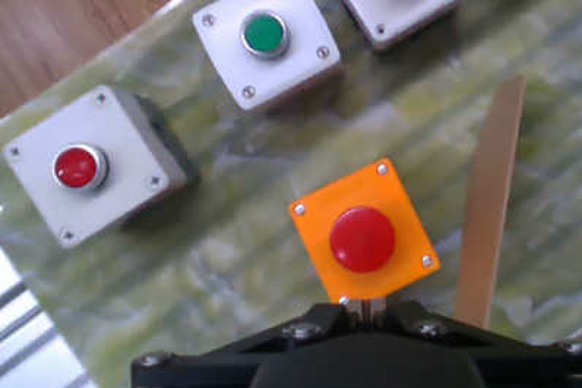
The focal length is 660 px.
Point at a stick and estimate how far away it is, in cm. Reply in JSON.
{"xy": [486, 223], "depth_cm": 39.8}
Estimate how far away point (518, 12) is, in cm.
48.9
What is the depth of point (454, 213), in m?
0.479
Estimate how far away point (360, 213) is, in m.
0.393
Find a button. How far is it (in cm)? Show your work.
Position in the image: (363, 236)
Edge pixels: (329, 240), (395, 240)
Span in the image = 395 - 329 = 66 px
Actual span ≈ 3.9 cm
Distance = focal length * actual span / span in the image = 660 * 3.9 / 66 = 39.0 cm
